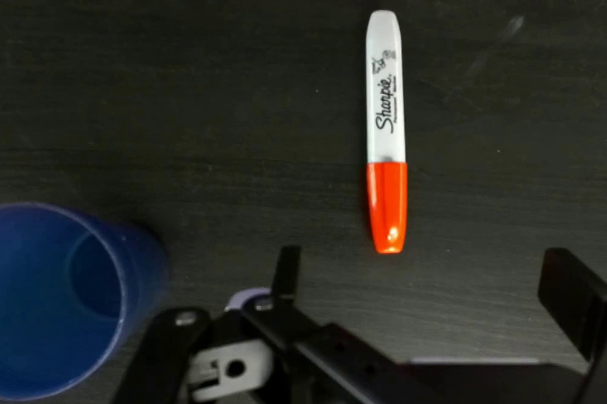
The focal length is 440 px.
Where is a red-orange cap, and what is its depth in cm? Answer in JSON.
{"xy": [387, 173], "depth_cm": 24.8}
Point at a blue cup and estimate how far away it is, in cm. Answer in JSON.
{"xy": [62, 272], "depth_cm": 24.0}
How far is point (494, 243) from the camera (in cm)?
26.7
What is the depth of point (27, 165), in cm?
24.6
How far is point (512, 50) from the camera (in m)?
0.266
